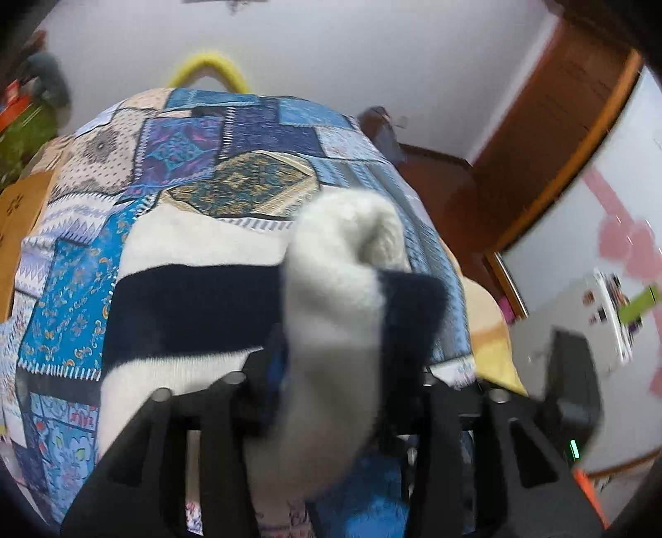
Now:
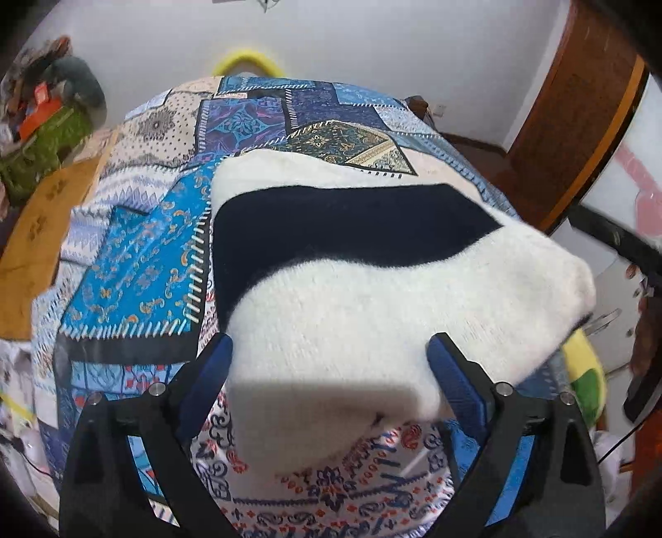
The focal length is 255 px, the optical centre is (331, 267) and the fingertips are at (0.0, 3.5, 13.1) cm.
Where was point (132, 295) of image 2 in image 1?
[69, 340]
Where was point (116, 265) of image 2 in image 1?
[55, 308]
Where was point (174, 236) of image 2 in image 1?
[97, 286]
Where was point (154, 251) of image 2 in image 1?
[83, 299]
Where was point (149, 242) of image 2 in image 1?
[80, 288]
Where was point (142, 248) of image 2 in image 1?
[74, 294]
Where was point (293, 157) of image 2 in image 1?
[186, 219]
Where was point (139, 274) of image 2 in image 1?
[73, 321]
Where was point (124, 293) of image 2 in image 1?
[63, 337]
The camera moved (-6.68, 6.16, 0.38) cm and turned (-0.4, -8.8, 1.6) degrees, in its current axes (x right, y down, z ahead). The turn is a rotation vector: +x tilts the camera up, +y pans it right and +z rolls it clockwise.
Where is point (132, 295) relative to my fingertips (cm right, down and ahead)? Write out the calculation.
In image 1: (69, 340)
Lens distortion: too large to triangulate
Estimated depth: about 20.1 cm
Right of the camera: about -20.4 cm
Down from the camera: about 2.9 cm
Offset = (right, down, depth) - fingertips = (-20.4, 2.9, 20.1) - (0.0, 3.5, 13.1) = (-20.4, -0.6, 7.0) cm
Between the fingers? no
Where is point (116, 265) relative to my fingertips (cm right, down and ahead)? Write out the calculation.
In image 1: (55, 308)
Lens distortion: too large to triangulate
Estimated depth: about 21.1 cm
Right of the camera: about -24.4 cm
Down from the camera: about -0.2 cm
Offset = (right, down, depth) - fingertips = (-24.4, -0.2, 21.1) - (0.0, 3.5, 13.1) = (-24.4, -3.7, 8.0) cm
Between the fingers? no
